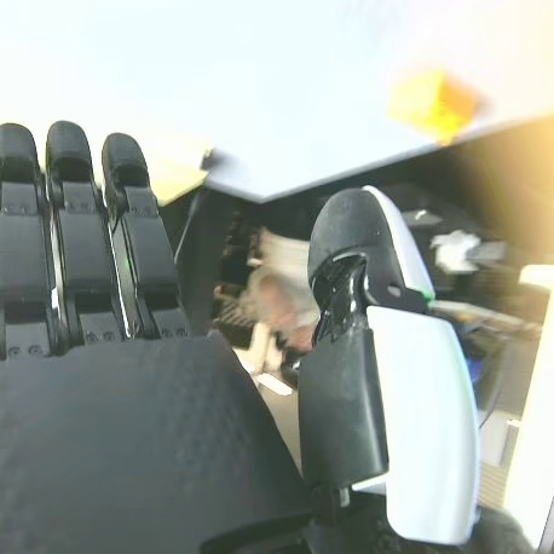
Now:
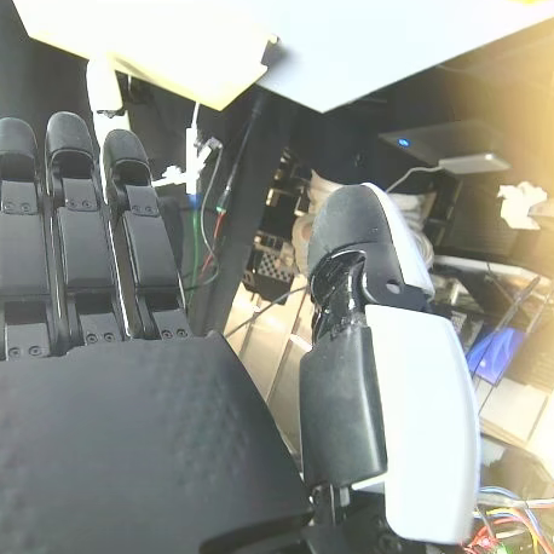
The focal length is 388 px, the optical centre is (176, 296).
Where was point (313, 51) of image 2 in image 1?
[250, 156]
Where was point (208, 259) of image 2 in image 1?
hidden
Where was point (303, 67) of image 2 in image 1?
[241, 168]
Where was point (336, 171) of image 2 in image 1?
[284, 227]
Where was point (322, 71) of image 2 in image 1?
[260, 172]
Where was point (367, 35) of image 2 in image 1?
[299, 146]
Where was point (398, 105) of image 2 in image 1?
hidden
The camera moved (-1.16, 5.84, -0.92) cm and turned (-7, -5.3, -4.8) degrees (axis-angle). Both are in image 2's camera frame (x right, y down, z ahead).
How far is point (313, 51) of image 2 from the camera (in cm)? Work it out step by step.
Same point in image 1: (250, 156)
Lens distortion: too large to triangulate
Depth: about 34.4 cm
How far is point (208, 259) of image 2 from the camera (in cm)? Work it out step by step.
Same point in image 1: hidden, so can't triangulate
Depth: about 92.9 cm
